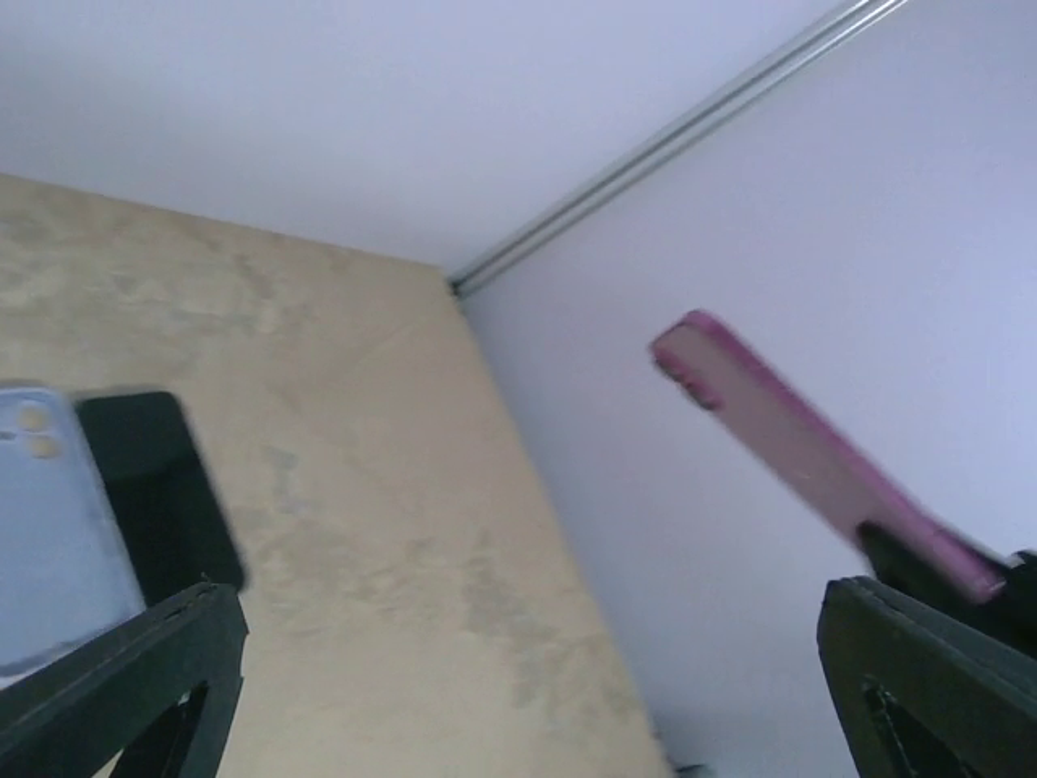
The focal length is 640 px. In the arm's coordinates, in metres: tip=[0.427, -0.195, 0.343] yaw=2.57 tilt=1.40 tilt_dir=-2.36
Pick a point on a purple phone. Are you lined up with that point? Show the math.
Purple phone: at (697, 352)
Going straight down, the gripper lands: below the image
Gap right in the image ≈ 0.085 m
Gap up in the image ≈ 0.138 m
Image right, in the arm's axes = (cos(yaw), sin(yaw)) = (cos(2.57), sin(2.57)) = (-0.841, 0.541)
Image up, in the arm's axes = (-sin(yaw), cos(yaw)) = (-0.541, -0.841)
Move = gap right * image right + gap up * image up = 0.085 * (-0.841, 0.541) + 0.138 * (-0.541, -0.841) = (-0.146, -0.070) m
Goal = tip + move = (0.427, -0.195) + (-0.146, -0.070) = (0.281, -0.265) m
Length of the move = sqrt((-0.146)^2 + (-0.070)^2) = 0.162 m
Lined up (within 0.02 m)? 0.162 >= 0.02, so no
